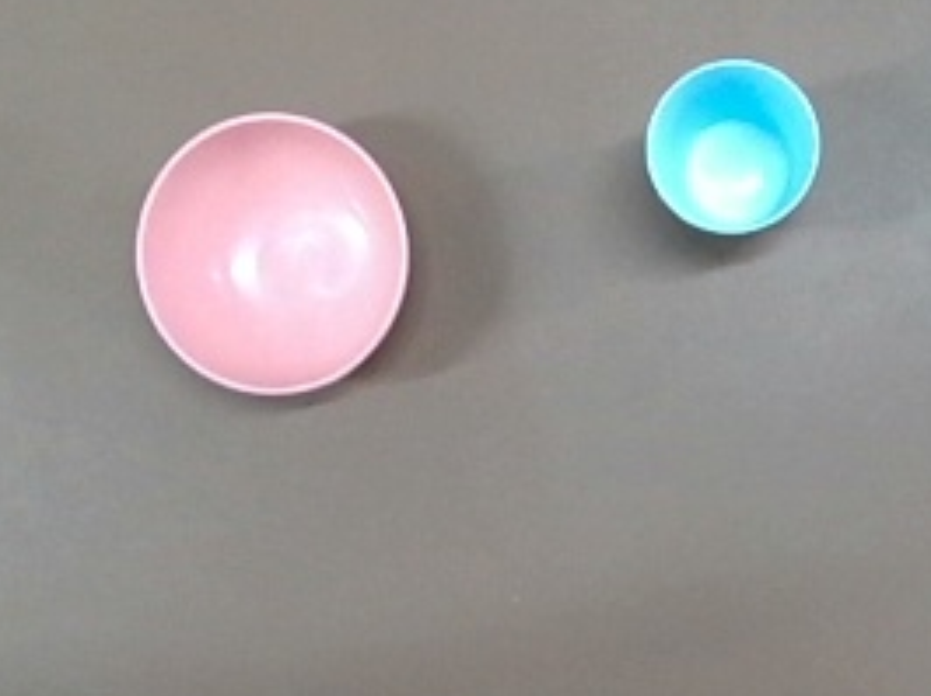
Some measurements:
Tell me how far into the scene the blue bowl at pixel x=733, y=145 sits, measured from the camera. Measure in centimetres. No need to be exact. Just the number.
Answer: 66
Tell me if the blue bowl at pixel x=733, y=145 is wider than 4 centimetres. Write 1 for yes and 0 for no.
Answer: 1
